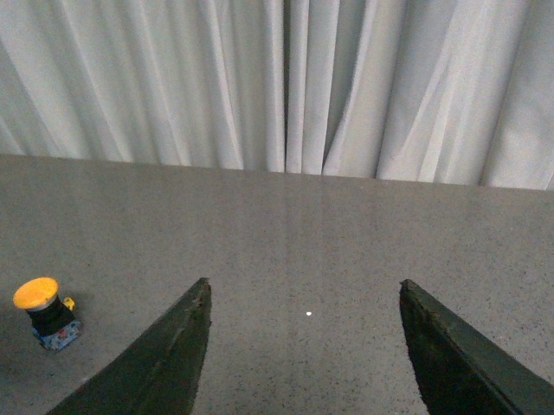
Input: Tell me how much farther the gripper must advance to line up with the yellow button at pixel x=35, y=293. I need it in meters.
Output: 0.163 m
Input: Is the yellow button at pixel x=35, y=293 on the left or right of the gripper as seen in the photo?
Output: left
